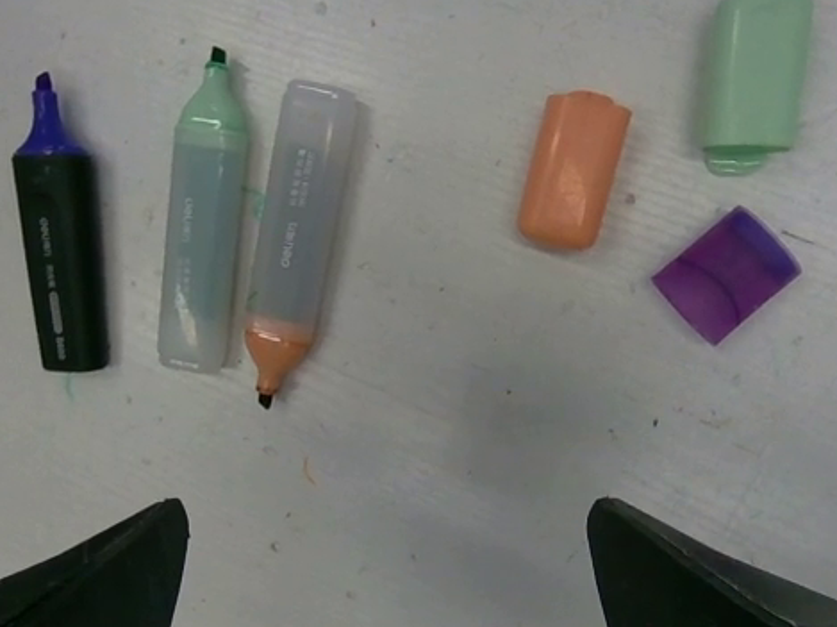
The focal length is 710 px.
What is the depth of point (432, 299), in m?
0.225
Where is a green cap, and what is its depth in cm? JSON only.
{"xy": [761, 33], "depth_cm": 17.8}
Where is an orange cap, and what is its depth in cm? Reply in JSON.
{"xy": [579, 149], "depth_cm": 19.2}
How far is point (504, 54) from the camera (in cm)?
20.7
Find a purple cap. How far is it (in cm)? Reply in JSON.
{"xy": [737, 265], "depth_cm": 19.2}
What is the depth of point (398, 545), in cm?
24.4
